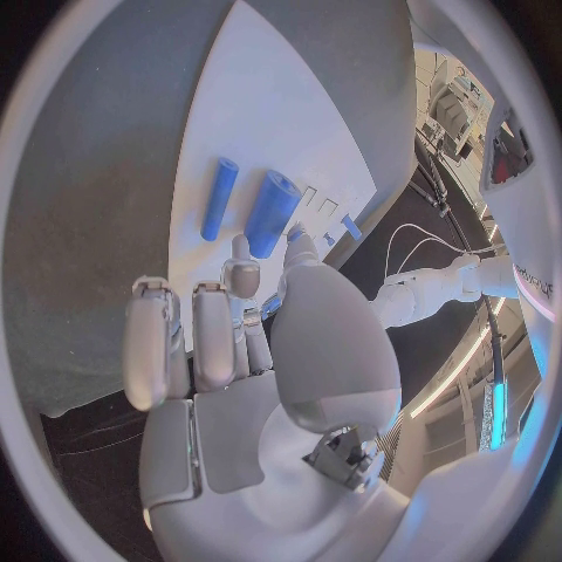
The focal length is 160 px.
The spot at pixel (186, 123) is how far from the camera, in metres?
0.062 m.
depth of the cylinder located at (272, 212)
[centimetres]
11.4 cm.
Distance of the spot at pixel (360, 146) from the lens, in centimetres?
16.0 cm.
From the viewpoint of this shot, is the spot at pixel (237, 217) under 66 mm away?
No.
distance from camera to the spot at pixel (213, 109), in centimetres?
6.3 cm.
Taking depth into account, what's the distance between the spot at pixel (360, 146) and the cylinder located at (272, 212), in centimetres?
15.5 cm.
